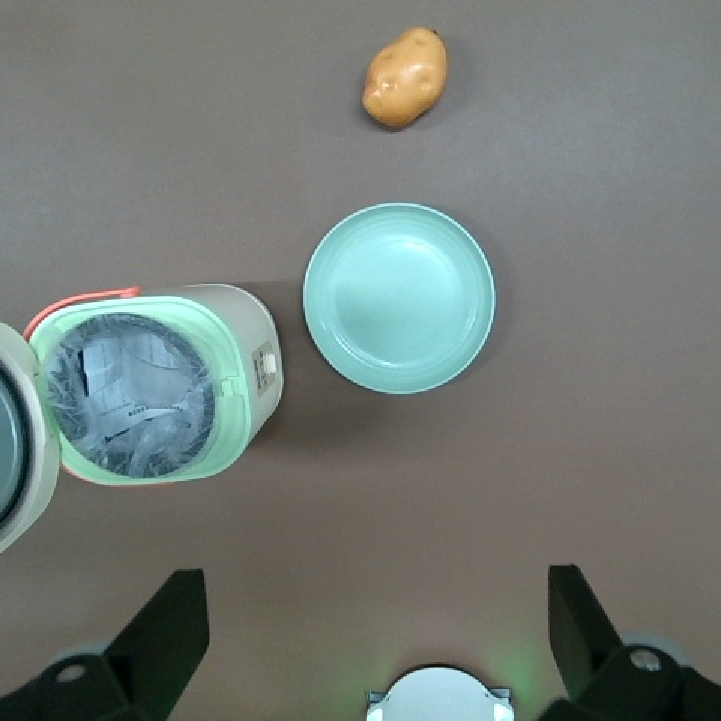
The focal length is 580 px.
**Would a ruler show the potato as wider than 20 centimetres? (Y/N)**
N

